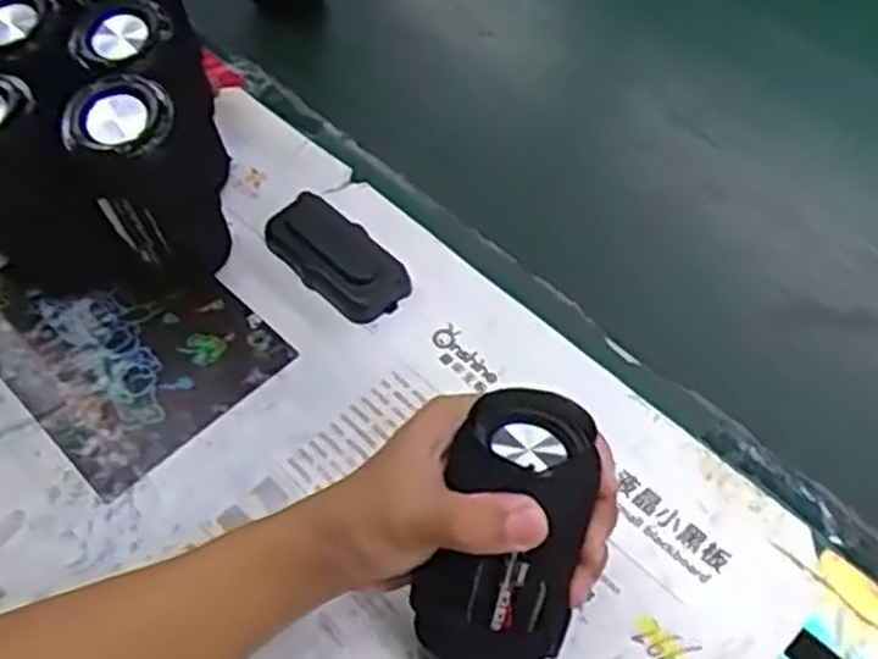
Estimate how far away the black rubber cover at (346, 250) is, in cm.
62.1
